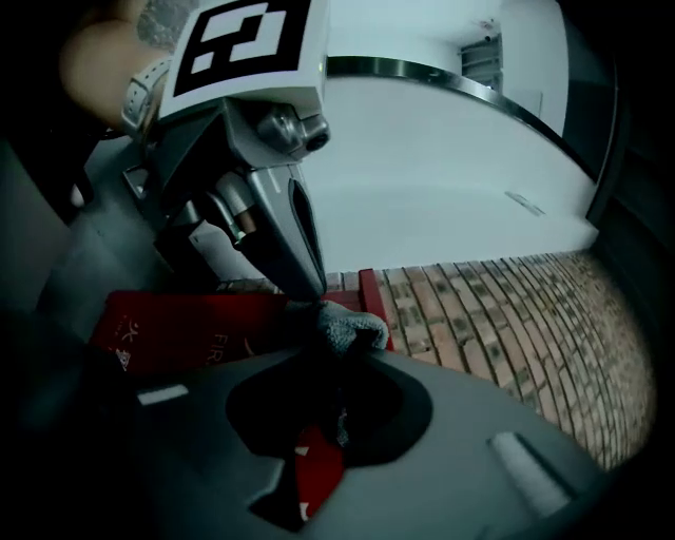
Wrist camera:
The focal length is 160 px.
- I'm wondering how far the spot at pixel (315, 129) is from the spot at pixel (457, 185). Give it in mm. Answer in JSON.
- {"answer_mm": 554}
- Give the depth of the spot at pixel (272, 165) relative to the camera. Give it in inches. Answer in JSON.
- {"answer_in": 2.8}
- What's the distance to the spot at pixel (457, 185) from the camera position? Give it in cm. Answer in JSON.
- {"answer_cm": 41.5}
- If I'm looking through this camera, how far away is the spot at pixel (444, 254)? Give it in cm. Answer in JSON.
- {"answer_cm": 43.5}
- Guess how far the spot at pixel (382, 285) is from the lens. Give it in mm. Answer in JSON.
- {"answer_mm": 414}
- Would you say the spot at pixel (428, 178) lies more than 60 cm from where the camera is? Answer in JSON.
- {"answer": false}
